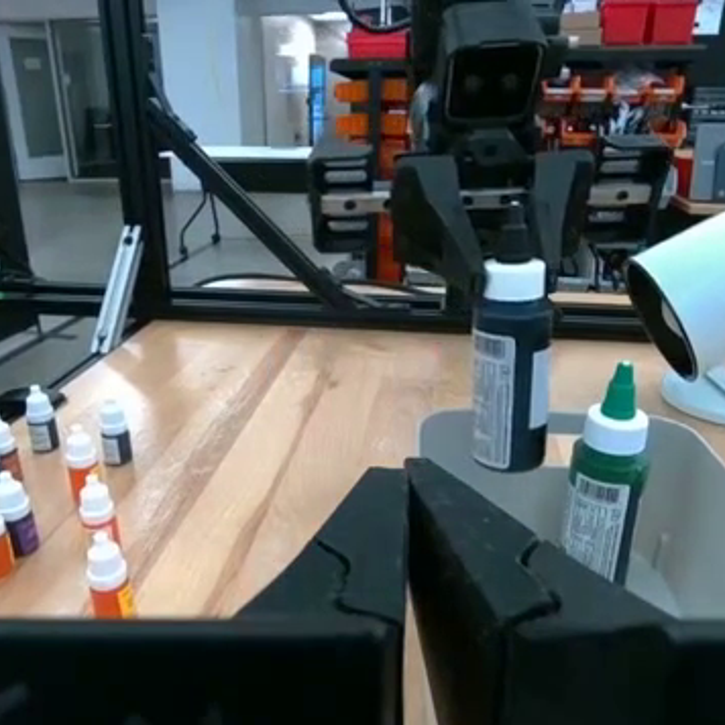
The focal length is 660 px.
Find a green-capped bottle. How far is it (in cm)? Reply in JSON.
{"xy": [609, 459], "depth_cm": 29.8}
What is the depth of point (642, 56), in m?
1.911
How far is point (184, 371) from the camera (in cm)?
61.7
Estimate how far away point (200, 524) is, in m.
0.394
